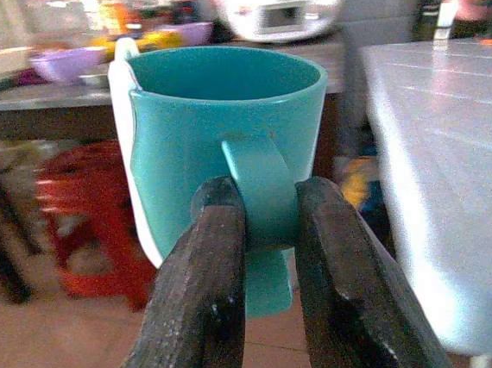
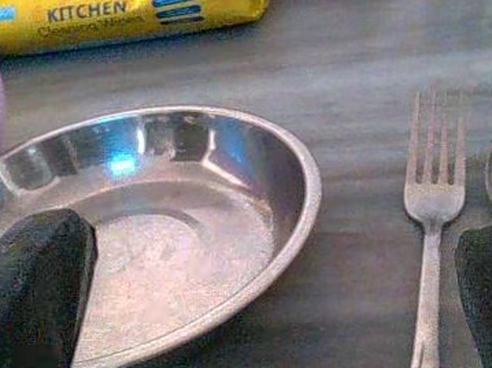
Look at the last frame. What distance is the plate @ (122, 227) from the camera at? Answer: 21.5 centimetres
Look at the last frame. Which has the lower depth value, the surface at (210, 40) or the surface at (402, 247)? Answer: the surface at (402, 247)
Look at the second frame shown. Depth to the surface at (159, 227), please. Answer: 21.1 centimetres
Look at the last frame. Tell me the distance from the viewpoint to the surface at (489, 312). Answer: 9.1 centimetres
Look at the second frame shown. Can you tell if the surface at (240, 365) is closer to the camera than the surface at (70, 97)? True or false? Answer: true
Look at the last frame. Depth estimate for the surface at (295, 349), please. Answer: 16.1 centimetres
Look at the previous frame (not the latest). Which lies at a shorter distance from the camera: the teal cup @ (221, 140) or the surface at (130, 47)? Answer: the teal cup @ (221, 140)
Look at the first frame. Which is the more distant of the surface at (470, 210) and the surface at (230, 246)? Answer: the surface at (470, 210)
